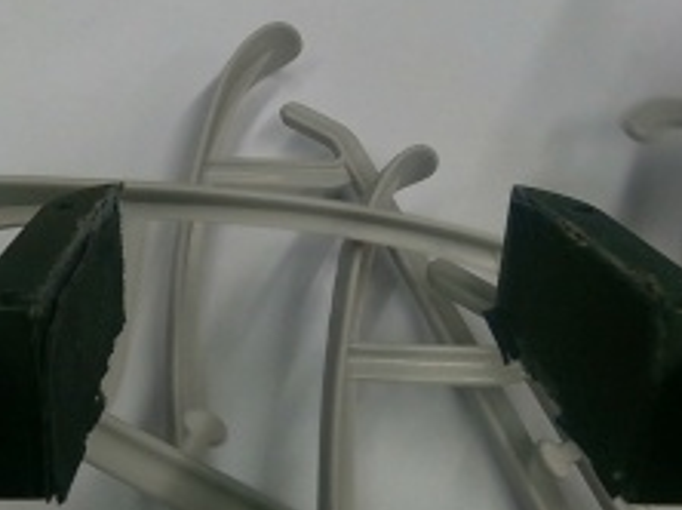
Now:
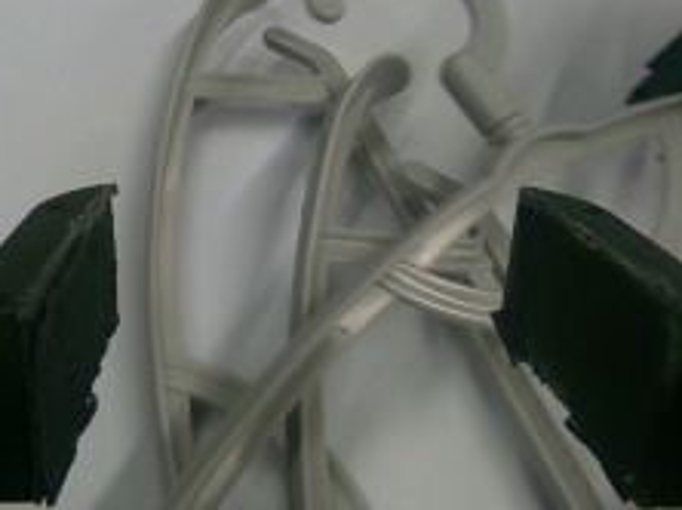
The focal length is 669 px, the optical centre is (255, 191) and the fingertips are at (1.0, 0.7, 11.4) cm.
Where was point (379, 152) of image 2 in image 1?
[409, 253]
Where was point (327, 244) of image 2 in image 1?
[357, 362]
